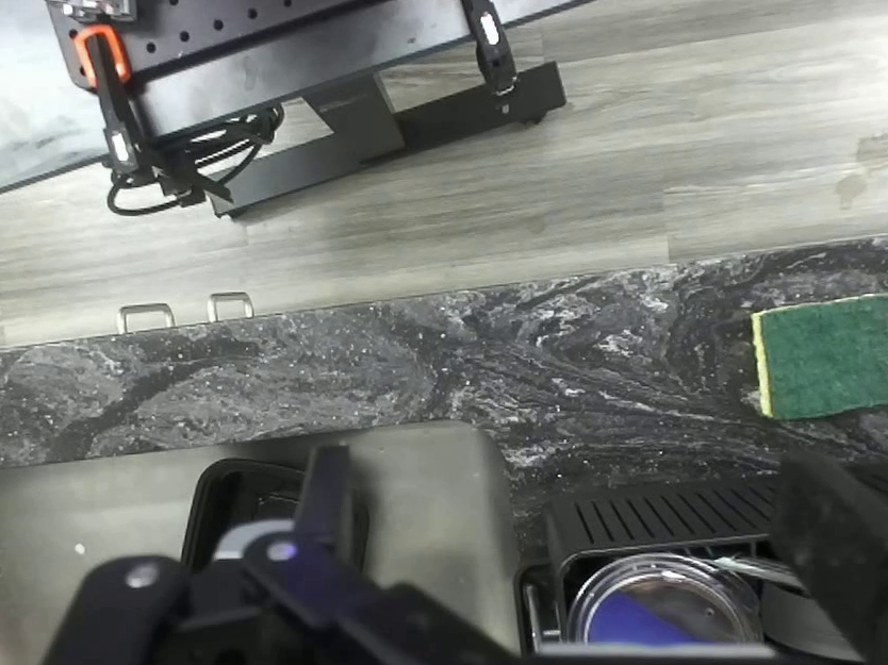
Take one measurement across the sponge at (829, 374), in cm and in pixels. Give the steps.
Physical size: about 7.3 cm
Endpoints: (820, 302), (835, 415)
Size in pixels = sqrt((835 - 820)^2 + (415 - 302)^2) = 114 px
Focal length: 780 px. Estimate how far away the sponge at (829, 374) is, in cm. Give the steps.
Depth = focal length * physical size / size in pixels = 780 * 7.3 / 114 = 49.9 cm
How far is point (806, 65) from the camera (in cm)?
130.4
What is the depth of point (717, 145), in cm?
134.4
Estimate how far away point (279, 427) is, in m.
0.547
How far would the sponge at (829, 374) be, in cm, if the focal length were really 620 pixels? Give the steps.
Depth = focal length * physical size / size in pixels = 620 * 7.3 / 114 = 39.7 cm
